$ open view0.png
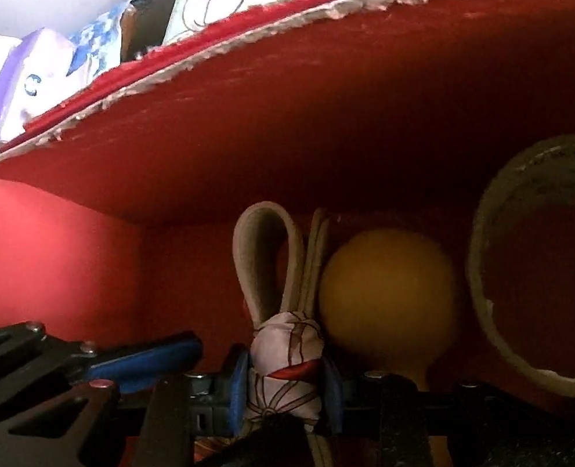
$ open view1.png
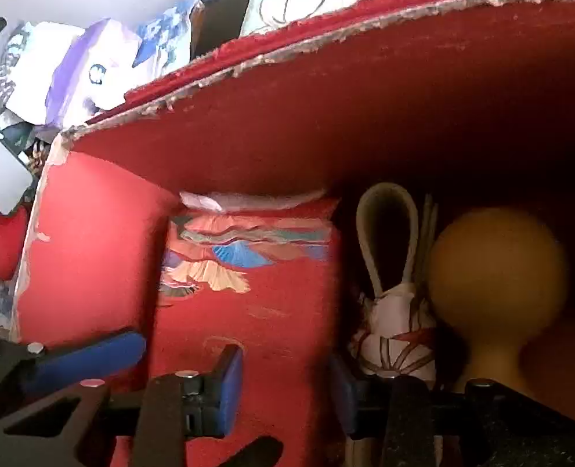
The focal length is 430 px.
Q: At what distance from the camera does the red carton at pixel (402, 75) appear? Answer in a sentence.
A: Seen from the camera, the red carton at pixel (402, 75) lies at a depth of 0.119 metres.
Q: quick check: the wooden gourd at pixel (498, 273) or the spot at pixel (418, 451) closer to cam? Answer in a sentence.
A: When the wooden gourd at pixel (498, 273) and the spot at pixel (418, 451) are compared by distance to the camera, the closer is the spot at pixel (418, 451).
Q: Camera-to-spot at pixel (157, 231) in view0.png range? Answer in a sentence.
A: The distance from the camera to the spot at pixel (157, 231) in view0.png is 0.278 metres.
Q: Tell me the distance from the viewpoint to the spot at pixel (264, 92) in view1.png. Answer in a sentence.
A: The camera depth at the spot at pixel (264, 92) in view1.png is 0.137 metres.
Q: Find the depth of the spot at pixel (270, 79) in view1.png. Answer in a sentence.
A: Looking through the camera, the spot at pixel (270, 79) in view1.png is about 0.130 metres away.
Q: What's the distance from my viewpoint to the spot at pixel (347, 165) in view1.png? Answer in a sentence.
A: The spot at pixel (347, 165) in view1.png has a depth from the camera of 0.182 metres.
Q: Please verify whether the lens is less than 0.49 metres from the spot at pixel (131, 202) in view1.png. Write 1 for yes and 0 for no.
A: 1
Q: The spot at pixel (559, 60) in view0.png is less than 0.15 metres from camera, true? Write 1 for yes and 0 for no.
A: 1
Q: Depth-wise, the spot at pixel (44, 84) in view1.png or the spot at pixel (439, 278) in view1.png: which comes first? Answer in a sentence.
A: Looking at the spot at pixel (44, 84) in view1.png and the spot at pixel (439, 278) in view1.png, the camera sits closer to the spot at pixel (439, 278) in view1.png.
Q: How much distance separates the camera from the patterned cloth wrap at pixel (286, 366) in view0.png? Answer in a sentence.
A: The distance between the lens and the patterned cloth wrap at pixel (286, 366) in view0.png is 0.125 metres.
